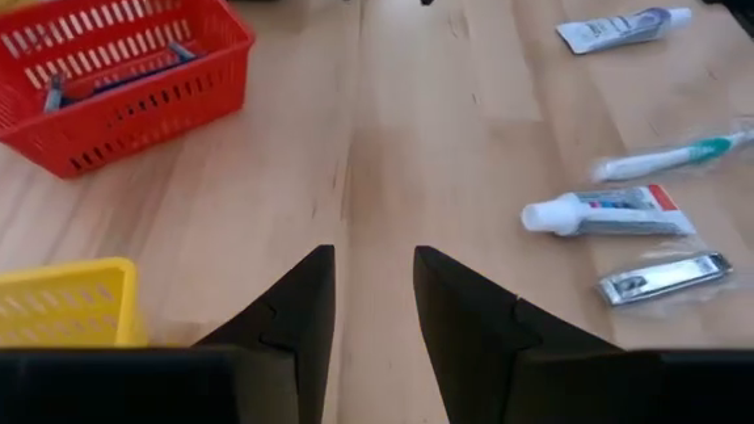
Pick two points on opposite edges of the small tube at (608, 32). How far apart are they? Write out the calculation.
Real span ≈ 10.5 cm
Opposite edges: (563, 40), (690, 18)
Apparent span = sqrt((690 - 563)^2 + (40 - 18)^2) = 129 px
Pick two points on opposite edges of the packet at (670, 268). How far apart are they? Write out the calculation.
Real span ≈ 3.7 cm
Opposite edges: (662, 244), (684, 308)
Apparent span = sqrt((684 - 662)^2 + (308 - 244)^2) = 68 px
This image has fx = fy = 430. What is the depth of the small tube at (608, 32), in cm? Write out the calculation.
Depth = focal length * real span / apparent span = 430 * 10.5 / 129 = 35.0 cm
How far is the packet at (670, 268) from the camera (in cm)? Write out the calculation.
Depth = focal length * real span / apparent span = 430 * 3.7 / 68 = 23.4 cm
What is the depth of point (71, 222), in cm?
24.5
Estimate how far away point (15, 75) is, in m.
0.278
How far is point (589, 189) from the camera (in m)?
0.264
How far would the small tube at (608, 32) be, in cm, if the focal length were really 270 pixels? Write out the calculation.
Depth = focal length * real span / apparent span = 270 * 10.5 / 129 = 22.0 cm
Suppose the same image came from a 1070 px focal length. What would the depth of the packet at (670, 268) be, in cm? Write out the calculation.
Depth = focal length * real span / apparent span = 1070 * 3.7 / 68 = 58.2 cm
